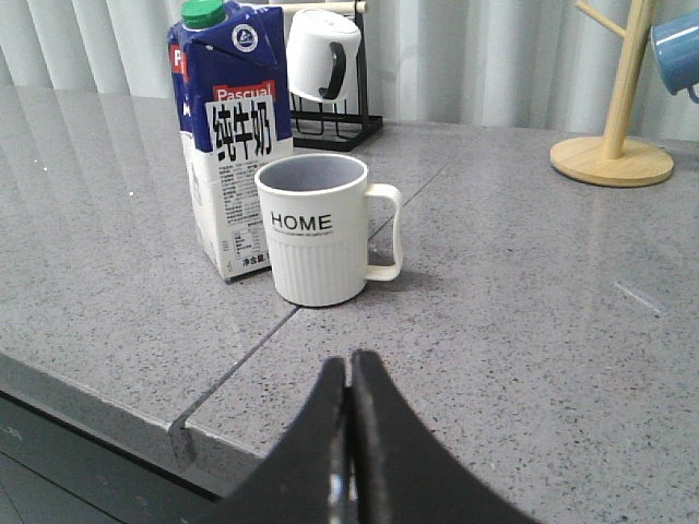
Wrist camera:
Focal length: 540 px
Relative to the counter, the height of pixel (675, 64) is 120 millimeters.
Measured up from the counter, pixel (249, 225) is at 48 millimeters.
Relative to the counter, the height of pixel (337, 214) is 79 millimeters.
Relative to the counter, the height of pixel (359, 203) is 81 millimeters.
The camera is 237 millimeters above the counter.
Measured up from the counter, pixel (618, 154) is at 17 millimeters.
